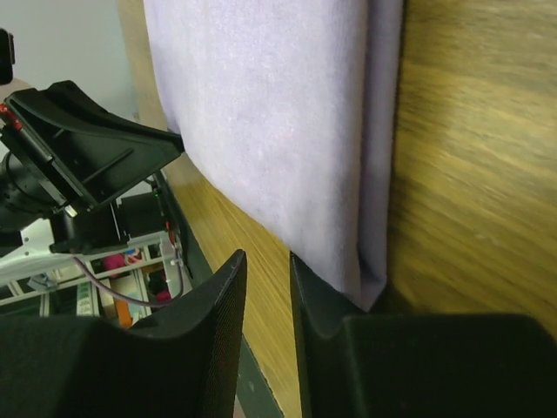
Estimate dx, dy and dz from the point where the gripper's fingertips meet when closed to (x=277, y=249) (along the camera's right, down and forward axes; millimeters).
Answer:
(4, -1, 21)

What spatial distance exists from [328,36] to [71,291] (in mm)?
3792

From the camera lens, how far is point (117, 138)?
0.254 m

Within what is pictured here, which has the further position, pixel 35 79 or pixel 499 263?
pixel 35 79

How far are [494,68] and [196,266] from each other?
0.404 m

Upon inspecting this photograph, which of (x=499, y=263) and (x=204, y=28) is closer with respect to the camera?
(x=499, y=263)

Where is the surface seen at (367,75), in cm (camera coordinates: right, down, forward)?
(2.1, -3.2, 8.1)

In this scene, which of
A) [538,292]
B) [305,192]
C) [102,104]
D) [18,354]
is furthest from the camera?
[102,104]

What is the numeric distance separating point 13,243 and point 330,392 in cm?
39.4

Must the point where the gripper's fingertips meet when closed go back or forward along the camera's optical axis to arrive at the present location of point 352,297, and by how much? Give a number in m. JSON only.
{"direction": "back", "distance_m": 0.046}

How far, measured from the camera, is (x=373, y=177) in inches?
3.53

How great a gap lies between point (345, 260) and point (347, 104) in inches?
1.74

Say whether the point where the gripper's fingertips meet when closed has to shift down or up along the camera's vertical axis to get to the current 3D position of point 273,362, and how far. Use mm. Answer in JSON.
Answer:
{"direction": "down", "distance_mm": 80}

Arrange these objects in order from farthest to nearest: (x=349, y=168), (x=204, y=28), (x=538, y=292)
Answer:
(x=204, y=28), (x=349, y=168), (x=538, y=292)

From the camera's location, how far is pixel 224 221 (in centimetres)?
24.9

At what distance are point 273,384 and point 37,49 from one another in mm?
655

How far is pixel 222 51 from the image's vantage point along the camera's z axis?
146 mm

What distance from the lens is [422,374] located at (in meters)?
0.030

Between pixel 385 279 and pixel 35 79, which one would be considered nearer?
pixel 385 279

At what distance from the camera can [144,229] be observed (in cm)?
49.0

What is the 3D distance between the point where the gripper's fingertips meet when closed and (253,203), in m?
0.025

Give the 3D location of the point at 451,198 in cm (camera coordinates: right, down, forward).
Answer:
(3.7, -0.3, 7.3)

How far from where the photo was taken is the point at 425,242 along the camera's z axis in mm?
83

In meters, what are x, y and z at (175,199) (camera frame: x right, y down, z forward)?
(-0.147, -0.015, 0.476)

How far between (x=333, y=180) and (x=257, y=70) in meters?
0.054

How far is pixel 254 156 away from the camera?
0.143m

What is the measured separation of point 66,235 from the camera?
43.7cm
